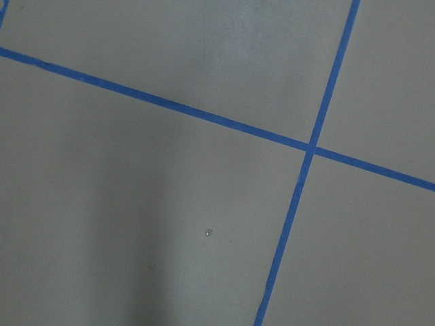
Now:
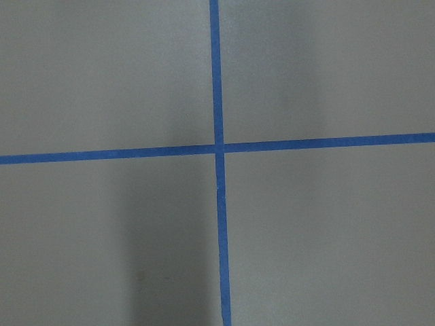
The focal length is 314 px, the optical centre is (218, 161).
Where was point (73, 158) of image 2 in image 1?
[182, 110]
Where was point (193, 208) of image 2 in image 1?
[272, 191]
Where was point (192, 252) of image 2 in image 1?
[258, 226]
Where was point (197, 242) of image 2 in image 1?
[266, 219]
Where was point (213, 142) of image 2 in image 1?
[307, 142]
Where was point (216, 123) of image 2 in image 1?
[316, 127]
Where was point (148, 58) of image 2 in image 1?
[278, 48]
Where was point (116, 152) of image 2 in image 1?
[223, 119]
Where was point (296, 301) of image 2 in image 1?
[327, 291]
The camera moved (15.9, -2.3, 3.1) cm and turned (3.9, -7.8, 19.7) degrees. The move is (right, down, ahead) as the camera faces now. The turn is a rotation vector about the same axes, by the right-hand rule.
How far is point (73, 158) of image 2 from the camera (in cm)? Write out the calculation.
Match in image 1: (182, 110)
Lens distortion: small
Corrected for the turn = (182, 110) rotated by (-3.9, 7.8, -19.7) degrees = (213, 139)
Shift in x = 213 - 73 = 140 px
Pixels from centre = 213 - 218 = -5 px
Depth = (focal length * move right - pixels from centre * move ahead) / shift = (314 * 15.9 - (-5) * 3.1) / 140 = (4992.6 - (-15.5)) / 140 = 5008.1 / 140 = 35.8 cm
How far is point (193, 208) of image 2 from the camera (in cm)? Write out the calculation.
Match in image 1: (272, 191)
Lens distortion: small
Corrected for the turn = (272, 191) rotated by (-3.9, 7.8, -19.7) degrees = (328, 185)
Shift in x = 328 - 193 = 135 px
Pixels from centre = 328 - 218 = 110 px
Depth = (focal length * move right - pixels from centre * move ahead) / shift = (314 * 15.9 - 110 * 3.1) / 135 = (4992.6 - 341) / 135 = 4651.6 / 135 = 34.5 cm
